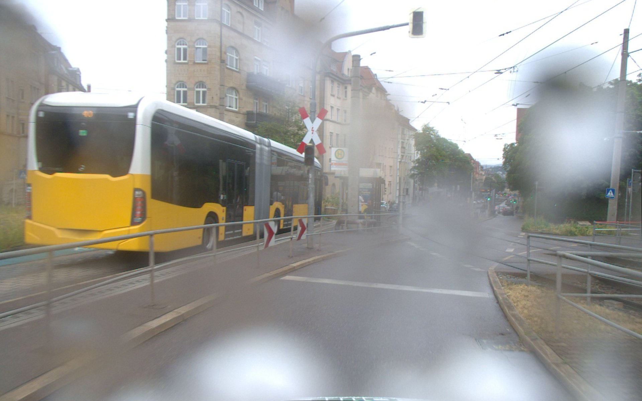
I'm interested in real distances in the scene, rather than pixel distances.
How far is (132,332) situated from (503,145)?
75386 mm

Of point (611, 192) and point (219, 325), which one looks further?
point (611, 192)

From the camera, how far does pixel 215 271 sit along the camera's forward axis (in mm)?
9958

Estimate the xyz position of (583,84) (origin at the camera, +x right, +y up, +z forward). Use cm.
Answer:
(2307, 962, 4832)

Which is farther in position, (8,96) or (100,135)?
(8,96)

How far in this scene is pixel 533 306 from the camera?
809 centimetres

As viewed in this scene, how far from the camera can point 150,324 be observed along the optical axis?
600 centimetres

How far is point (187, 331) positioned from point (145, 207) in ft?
15.1

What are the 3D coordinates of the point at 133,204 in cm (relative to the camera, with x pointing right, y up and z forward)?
(-359, -12, 1008)

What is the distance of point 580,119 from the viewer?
46777 mm

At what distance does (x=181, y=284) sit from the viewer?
856 cm

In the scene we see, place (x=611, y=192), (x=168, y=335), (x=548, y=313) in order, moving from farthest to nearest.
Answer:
(x=611, y=192) > (x=548, y=313) > (x=168, y=335)

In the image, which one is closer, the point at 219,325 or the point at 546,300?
the point at 219,325

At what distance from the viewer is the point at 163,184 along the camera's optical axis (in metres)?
10.4

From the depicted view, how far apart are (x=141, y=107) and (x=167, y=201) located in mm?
1828

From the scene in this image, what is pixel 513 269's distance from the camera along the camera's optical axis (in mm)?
13915

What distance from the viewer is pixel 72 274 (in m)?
10.1

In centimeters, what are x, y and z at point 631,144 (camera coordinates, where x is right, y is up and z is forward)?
(2603, 426, 4603)

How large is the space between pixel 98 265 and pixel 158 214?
1.87m

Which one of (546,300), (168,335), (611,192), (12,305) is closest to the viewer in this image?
(168,335)

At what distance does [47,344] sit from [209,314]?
2.62 metres

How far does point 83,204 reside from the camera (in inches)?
404

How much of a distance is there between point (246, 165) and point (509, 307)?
377 inches
